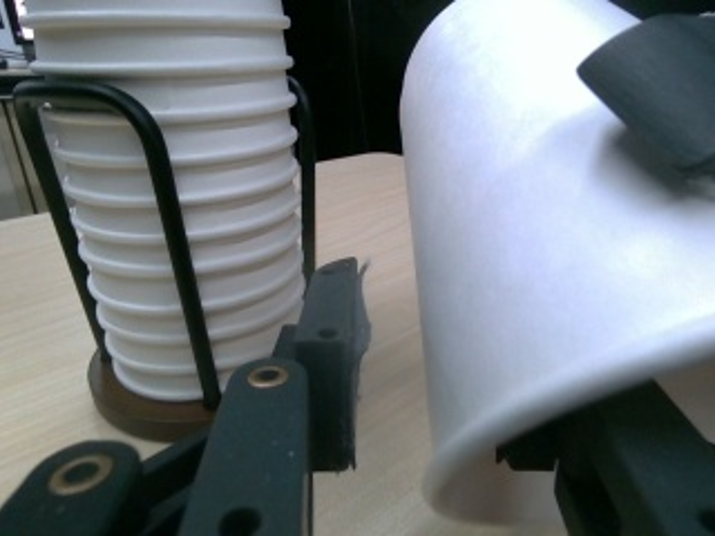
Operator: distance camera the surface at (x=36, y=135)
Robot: 6.9 inches
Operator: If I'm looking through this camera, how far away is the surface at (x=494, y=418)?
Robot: 2.5 inches
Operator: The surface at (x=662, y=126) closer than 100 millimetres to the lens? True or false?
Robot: true
